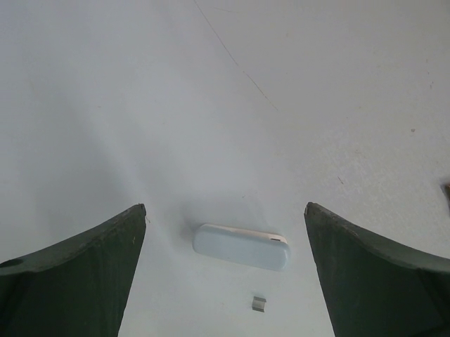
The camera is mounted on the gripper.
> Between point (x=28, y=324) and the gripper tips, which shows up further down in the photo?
point (x=28, y=324)
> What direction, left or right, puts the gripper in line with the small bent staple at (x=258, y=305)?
right
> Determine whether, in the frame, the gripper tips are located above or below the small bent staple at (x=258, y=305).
above
